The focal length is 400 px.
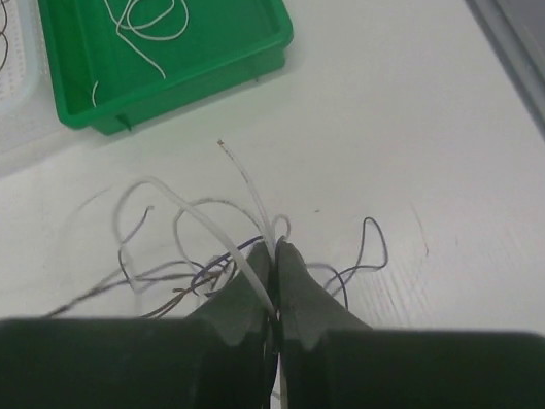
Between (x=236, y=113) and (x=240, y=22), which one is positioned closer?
(x=236, y=113)

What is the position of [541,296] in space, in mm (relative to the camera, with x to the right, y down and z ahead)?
(231, 79, 341)

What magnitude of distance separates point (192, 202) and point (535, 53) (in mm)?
399

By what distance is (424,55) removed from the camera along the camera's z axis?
1.421 ft

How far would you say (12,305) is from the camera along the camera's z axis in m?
0.427

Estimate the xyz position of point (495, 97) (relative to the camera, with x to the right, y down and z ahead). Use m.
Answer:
(0.226, -0.109, 0.407)

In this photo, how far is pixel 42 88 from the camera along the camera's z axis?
387 mm

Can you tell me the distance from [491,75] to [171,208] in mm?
360

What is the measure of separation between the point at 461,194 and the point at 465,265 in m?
0.068

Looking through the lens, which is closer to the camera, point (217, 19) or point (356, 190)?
point (356, 190)

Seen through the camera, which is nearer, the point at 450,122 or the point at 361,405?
the point at 361,405

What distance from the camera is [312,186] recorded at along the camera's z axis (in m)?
0.404

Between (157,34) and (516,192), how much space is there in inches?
17.03

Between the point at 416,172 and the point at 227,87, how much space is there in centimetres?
22.3

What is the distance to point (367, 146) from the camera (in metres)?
0.409

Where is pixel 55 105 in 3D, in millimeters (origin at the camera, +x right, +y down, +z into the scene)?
(-228, -104, 427)

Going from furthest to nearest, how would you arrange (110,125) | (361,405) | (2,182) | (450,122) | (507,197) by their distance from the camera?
1. (2,182)
2. (110,125)
3. (450,122)
4. (507,197)
5. (361,405)

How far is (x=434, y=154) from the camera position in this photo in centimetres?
39.6

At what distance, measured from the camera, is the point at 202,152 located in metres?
0.440

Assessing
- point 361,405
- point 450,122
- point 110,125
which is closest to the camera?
point 361,405

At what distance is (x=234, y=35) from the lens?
1.556 ft

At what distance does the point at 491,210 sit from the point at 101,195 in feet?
1.307

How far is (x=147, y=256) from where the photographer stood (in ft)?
1.363
